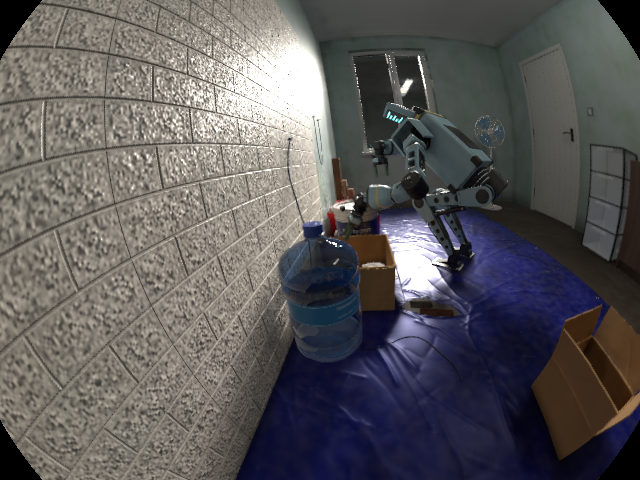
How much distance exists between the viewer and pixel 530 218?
172.5cm

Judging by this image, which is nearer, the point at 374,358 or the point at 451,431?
the point at 451,431

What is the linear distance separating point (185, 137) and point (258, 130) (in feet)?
1.16

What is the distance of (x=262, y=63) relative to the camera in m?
0.65

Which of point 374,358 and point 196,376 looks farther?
point 374,358

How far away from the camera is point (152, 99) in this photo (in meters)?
0.25

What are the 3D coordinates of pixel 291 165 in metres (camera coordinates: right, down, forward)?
(-0.132, -0.344, 0.978)

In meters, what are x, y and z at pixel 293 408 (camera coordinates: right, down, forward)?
(-0.081, 0.515, 0.537)

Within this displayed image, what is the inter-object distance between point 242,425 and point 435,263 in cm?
126.2

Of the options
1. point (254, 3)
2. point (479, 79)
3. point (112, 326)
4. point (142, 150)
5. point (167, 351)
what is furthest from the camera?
point (479, 79)

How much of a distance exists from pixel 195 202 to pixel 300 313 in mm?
439

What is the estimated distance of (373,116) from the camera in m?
4.00

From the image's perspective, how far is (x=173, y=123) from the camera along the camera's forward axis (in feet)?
1.00

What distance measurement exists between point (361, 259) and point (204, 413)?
1158 millimetres

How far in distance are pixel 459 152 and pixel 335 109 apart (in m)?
2.18

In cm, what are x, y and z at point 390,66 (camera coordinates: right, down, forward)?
(96.6, -237.6, 227.0)

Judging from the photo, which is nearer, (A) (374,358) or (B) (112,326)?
(B) (112,326)

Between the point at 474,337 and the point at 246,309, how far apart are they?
0.83 m

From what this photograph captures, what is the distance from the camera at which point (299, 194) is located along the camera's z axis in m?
1.08

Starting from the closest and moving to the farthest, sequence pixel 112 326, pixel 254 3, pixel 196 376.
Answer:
1. pixel 112 326
2. pixel 196 376
3. pixel 254 3

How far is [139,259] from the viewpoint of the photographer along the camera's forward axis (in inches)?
9.89

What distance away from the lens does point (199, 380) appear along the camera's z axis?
0.33 metres

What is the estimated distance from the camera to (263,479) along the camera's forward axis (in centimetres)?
30.8
